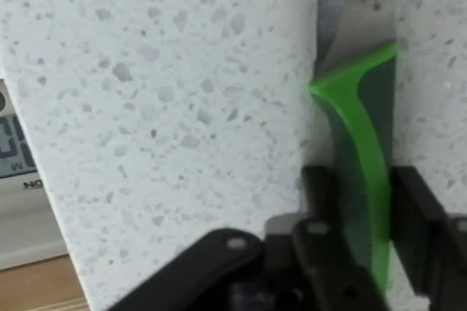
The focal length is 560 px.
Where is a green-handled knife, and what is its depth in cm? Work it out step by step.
Position in the image: (351, 89)
Endpoints: (314, 77), (395, 80)
Span in the image = √((395 − 314)² + (80 − 77)²) = 81 px
Real span ≈ 2.1 cm
Distance from the camera = focal length × real span / span in the image = 560 × 2.1 / 81 = 14.5 cm
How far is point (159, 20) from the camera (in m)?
0.150
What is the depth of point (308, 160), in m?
0.169
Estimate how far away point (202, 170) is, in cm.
16.6
